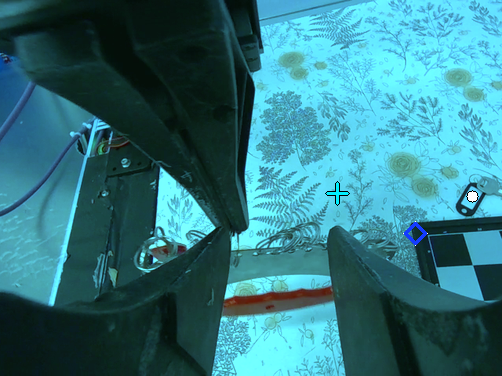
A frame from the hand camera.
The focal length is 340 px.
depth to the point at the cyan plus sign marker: 0.423 m
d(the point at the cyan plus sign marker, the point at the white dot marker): 0.157 m
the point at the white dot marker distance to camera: 0.375 m
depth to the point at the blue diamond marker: 0.350 m
